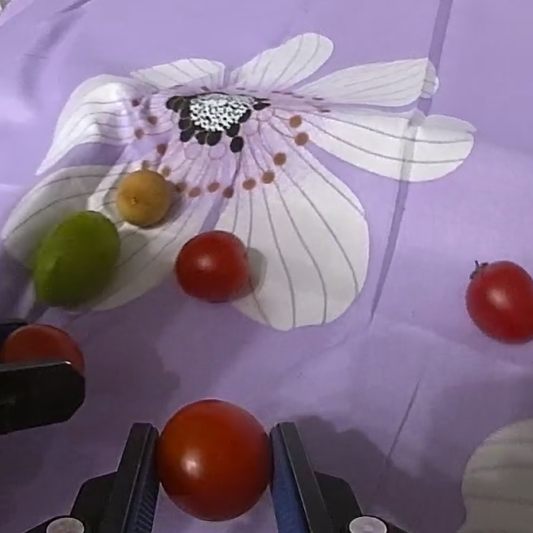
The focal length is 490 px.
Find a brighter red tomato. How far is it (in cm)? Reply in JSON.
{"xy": [209, 452], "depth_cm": 10.6}
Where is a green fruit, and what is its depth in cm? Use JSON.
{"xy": [72, 265], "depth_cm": 19.6}
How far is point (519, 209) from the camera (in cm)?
16.9
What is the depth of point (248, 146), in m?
0.223
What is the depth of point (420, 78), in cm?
24.9
